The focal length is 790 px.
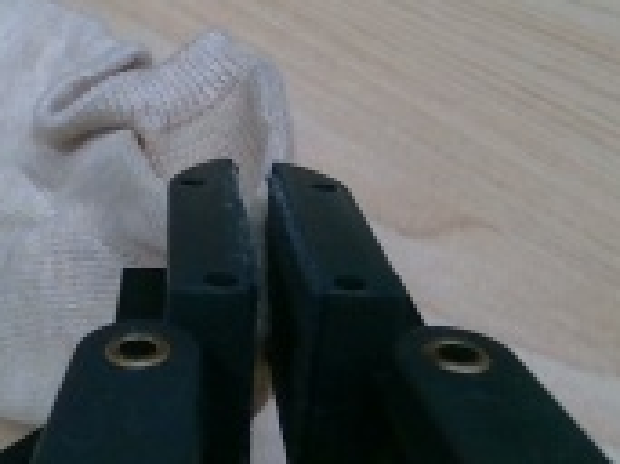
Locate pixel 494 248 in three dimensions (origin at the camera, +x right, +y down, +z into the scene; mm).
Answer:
(37, 3, 167)

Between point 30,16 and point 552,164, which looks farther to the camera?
point 552,164

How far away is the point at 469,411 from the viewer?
67mm

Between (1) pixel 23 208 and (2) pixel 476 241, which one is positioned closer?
(1) pixel 23 208

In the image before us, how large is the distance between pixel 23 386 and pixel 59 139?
2.08 inches

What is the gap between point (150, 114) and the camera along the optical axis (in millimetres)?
144

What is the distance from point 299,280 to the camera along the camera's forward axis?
0.276ft

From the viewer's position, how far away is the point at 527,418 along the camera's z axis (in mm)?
67

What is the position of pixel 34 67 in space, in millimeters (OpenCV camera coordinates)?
(-58, -35, 159)

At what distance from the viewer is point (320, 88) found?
0.188m

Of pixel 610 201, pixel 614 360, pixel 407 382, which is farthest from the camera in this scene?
pixel 610 201

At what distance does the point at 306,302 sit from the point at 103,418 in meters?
0.025

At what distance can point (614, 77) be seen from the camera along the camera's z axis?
0.200 meters

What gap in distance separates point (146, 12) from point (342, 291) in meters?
0.141

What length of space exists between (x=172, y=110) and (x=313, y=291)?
0.077m

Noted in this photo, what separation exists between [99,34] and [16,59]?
0.063 feet

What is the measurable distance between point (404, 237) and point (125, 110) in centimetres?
6.2

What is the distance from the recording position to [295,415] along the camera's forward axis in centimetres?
8.3

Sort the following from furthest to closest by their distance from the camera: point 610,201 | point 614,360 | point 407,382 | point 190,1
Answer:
point 190,1, point 610,201, point 614,360, point 407,382

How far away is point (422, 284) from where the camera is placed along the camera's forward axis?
0.526ft

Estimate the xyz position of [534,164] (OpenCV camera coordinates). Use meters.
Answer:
(0.048, -0.015, 0.181)

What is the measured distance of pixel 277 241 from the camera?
0.097m

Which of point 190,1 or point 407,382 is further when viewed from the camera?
point 190,1
